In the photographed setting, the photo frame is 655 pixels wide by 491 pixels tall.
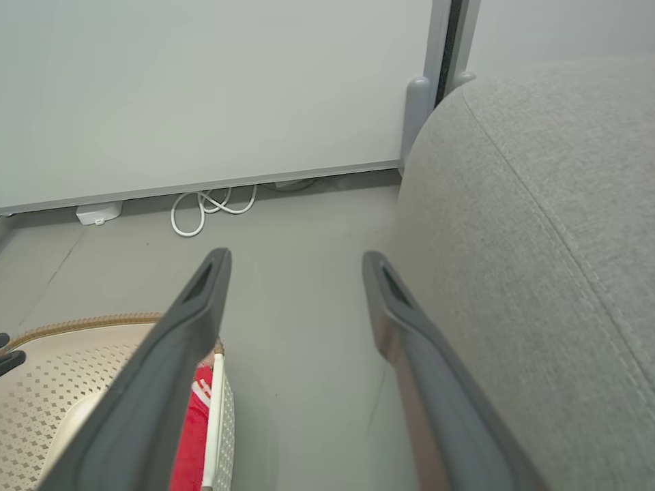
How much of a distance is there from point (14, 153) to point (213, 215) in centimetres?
40.1

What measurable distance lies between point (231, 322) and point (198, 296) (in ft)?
1.594

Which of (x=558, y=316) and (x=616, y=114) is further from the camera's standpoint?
(x=616, y=114)

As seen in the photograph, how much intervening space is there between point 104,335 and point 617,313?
1.520 feet

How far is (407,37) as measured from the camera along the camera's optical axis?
531 mm

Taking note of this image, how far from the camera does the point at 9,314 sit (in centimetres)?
56.5

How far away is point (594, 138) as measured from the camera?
0.708 feet

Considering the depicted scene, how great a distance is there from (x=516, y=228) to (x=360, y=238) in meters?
0.457

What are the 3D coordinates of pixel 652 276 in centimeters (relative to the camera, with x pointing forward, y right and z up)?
(15.1, 14.3, -1.4)

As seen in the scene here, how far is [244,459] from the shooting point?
40.4cm

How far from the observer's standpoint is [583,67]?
29.3cm

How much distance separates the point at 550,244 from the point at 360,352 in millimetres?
356

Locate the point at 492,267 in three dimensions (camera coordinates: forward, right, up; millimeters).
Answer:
(213, 102, -14)

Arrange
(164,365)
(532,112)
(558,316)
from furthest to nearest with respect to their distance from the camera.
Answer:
(532,112) > (558,316) > (164,365)

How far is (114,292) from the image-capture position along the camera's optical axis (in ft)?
1.944

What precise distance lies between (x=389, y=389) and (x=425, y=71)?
51.3 cm

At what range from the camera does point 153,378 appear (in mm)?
63

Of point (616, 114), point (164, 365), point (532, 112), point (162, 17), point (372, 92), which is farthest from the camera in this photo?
point (372, 92)

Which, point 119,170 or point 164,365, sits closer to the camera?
point 164,365

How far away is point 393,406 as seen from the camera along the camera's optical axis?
17.47 inches

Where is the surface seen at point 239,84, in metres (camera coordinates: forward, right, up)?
(0.551, -0.151, 0.274)

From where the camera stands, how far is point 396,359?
0.264 ft

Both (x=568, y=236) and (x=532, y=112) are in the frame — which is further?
(x=532, y=112)
